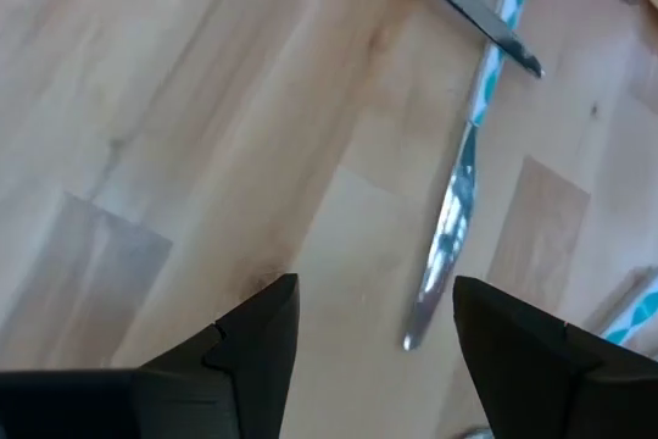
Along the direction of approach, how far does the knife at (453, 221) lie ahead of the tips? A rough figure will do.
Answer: 77 millimeters.
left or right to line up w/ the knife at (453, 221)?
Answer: Right.
